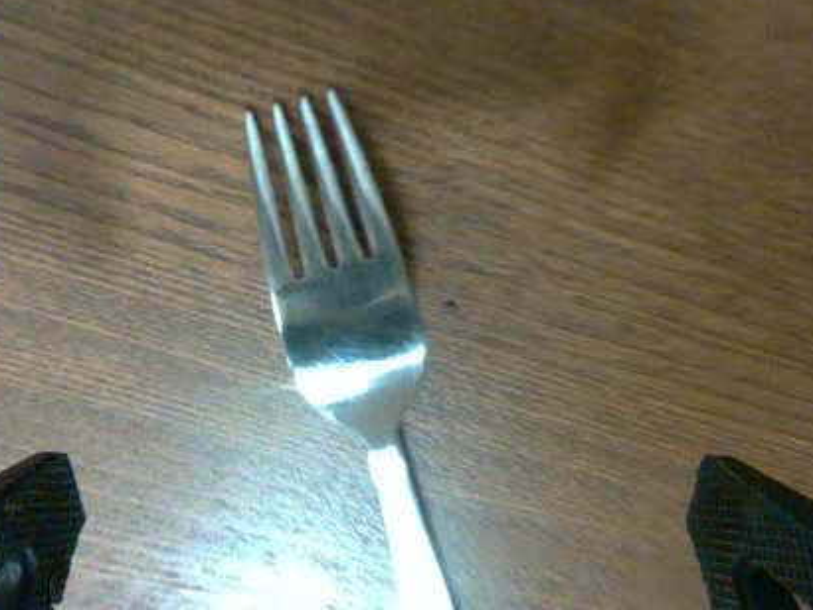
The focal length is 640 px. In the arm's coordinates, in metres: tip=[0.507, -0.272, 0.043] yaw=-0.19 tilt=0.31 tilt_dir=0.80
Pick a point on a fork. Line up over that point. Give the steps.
Fork: pixel (347, 309)
Where the gripper would land: (349, 401)
Gap right in the image ~ 0.000 m
Gap up in the image ~ 0.018 m
Image right, in the arm's axes = (cos(yaw), sin(yaw)) = (cos(-0.19), sin(-0.19)) = (0.982, -0.189)
Image up, in the arm's axes = (-sin(yaw), cos(yaw)) = (0.189, 0.982)
Move = gap right * image right + gap up * image up = 0.000 * (0.982, -0.189) + 0.018 * (0.189, 0.982) = (0.003, 0.018) m
Target = tip + move = (0.507, -0.272) + (0.003, 0.018) = (0.510, -0.254) m
Distance to move = sqrt(0.003**2 + 0.018**2) = 0.018 m
Lined up before moving (within 0.02 m)? 0.018 < 0.02, so yes
